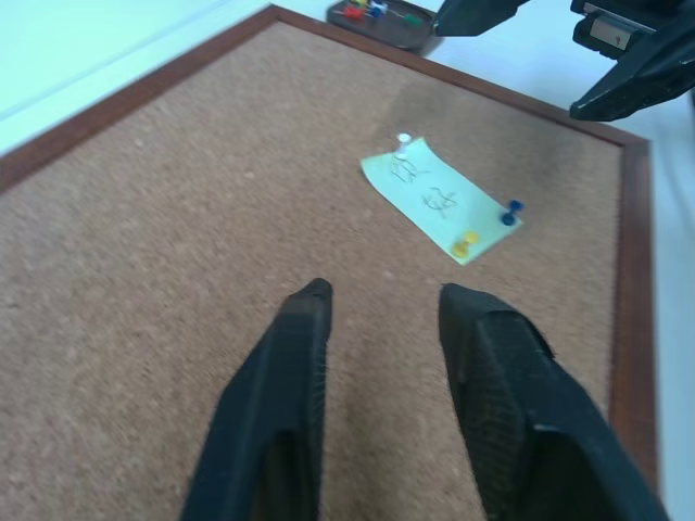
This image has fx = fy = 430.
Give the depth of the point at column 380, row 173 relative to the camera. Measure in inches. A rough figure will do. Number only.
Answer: 9
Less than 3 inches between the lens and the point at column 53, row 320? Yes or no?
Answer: no
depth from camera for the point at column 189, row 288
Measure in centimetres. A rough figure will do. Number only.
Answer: 17
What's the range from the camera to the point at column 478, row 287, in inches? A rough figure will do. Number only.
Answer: 7
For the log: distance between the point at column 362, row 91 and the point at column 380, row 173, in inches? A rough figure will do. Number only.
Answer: 3
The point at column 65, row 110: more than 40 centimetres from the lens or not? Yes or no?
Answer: no
